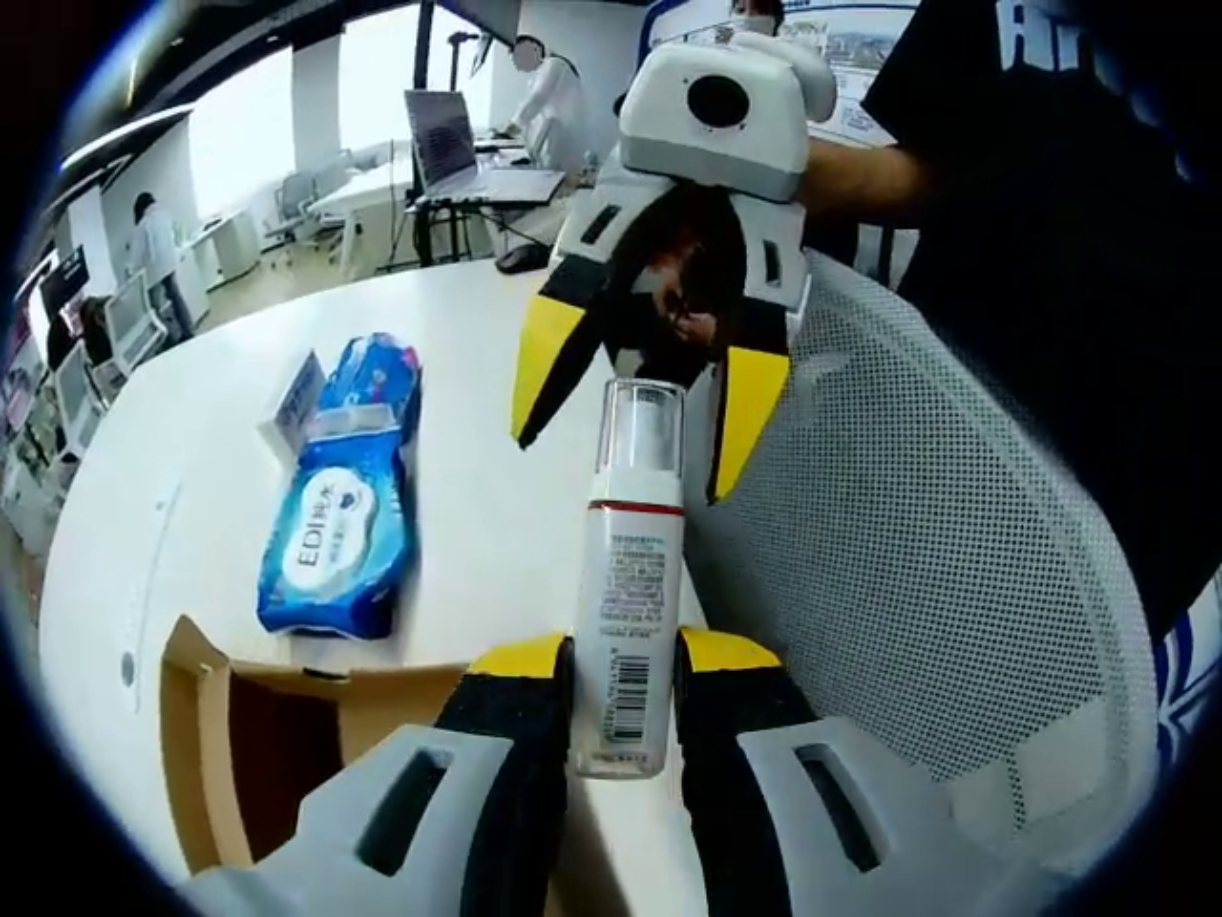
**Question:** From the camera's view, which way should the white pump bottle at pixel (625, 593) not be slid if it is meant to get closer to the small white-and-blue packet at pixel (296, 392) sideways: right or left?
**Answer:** Right

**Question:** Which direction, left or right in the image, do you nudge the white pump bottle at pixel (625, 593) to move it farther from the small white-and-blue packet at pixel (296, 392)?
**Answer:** Right

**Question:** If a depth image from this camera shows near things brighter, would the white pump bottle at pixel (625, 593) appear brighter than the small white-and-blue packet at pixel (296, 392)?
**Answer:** Yes

